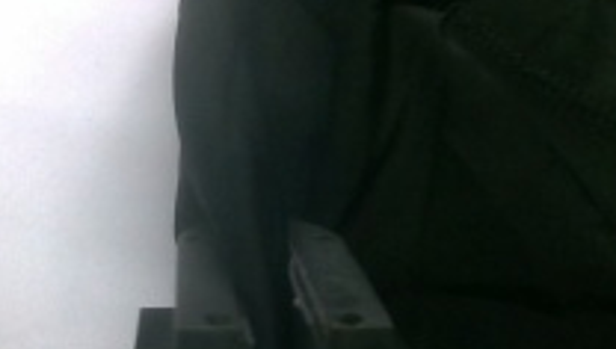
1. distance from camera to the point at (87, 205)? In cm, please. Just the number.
13.2
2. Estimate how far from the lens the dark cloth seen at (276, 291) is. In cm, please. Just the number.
9.1
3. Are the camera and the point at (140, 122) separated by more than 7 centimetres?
Yes
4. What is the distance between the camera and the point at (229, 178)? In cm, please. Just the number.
9.8
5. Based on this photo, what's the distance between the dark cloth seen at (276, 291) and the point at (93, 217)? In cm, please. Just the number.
5.7
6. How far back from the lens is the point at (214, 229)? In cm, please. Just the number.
9.5
